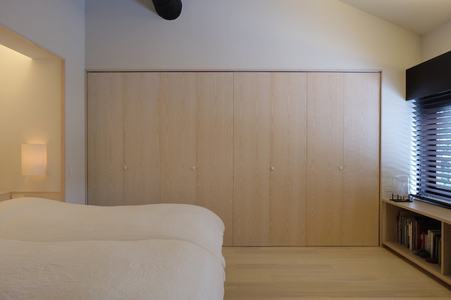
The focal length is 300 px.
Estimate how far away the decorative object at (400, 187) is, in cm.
329.4
